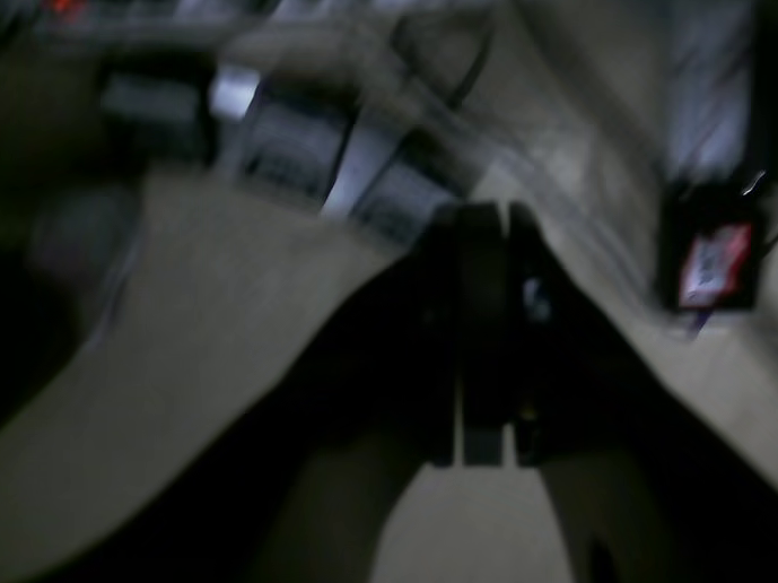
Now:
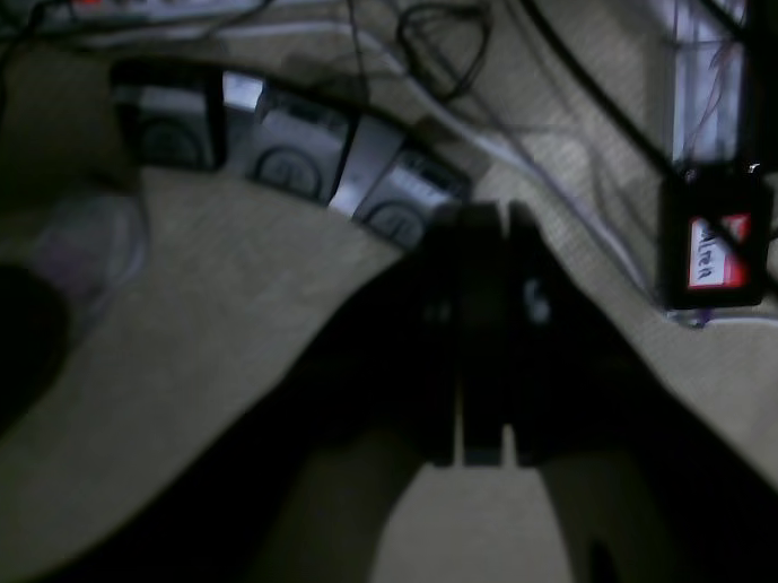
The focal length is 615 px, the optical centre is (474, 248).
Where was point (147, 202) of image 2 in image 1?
[140, 192]
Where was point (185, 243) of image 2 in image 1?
[178, 241]
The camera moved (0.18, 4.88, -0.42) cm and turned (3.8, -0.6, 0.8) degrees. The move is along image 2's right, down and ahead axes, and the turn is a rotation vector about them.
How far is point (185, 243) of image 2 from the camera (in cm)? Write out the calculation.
Match in image 1: (178, 241)
Lens distortion: small
Corrected for the turn = (178, 241) rotated by (-3.8, 0.6, -0.8) degrees = (186, 286)
Disparity in y = 286 - 243 = 43 px
Pixels from centre = 286 - 248 = 38 px
Depth = (focal length * move down - pixels from centre * move ahead) / disparity = (615 * 4.88 - 38 * (-0.42)) / 43 = (3001.2 - (-15.96)) / 43 = 3017.16 / 43 = 70.2 cm
